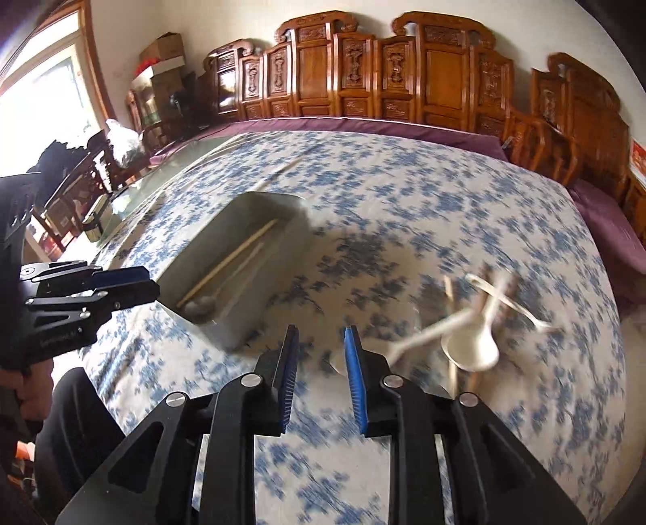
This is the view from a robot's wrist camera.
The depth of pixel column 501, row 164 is 18.1 inches.
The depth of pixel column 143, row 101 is 46.9 inches.
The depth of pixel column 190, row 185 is 21.4 inches.
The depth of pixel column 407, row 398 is 2.7 inches.
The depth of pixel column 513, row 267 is 10.4 inches.
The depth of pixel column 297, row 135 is 25.8 inches.
